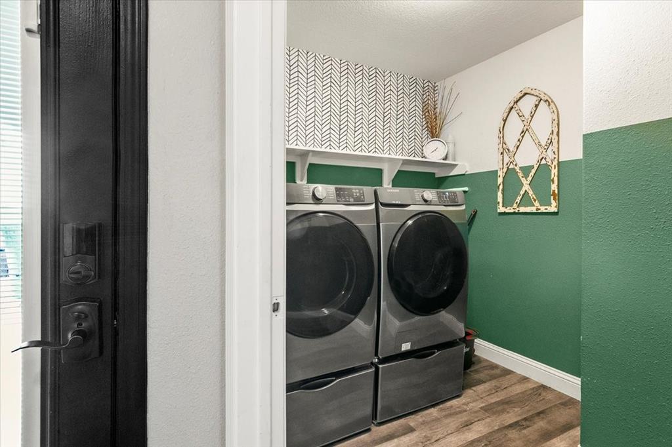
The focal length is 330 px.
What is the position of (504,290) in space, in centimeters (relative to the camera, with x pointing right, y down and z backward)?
(134, 54, -266)

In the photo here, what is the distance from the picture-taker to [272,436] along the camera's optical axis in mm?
738

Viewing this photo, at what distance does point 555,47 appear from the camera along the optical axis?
236cm

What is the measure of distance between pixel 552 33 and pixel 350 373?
267 cm

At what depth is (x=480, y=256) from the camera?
2873 millimetres

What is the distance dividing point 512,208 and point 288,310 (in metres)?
1.95

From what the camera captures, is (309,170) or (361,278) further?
(309,170)

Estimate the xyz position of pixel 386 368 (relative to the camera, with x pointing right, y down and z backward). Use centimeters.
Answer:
(28, 81, -186)

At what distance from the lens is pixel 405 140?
10.4 ft

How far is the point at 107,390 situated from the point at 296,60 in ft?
8.54

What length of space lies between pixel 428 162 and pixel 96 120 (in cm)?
273

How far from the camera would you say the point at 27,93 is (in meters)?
0.63

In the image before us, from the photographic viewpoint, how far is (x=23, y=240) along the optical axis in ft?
2.11

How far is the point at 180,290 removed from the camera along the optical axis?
0.70 m

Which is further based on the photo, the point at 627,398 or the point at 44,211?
the point at 627,398

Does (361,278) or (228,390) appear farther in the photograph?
(361,278)

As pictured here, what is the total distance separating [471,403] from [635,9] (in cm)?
214

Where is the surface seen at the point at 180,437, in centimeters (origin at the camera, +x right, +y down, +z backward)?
(-33, 45, -70)

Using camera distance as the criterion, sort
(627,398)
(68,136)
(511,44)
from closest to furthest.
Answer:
(68,136), (627,398), (511,44)

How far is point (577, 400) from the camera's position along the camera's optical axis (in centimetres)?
212

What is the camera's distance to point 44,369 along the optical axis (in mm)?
641

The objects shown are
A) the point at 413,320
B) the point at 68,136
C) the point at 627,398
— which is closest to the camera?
the point at 68,136

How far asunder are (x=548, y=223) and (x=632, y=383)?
4.11 feet
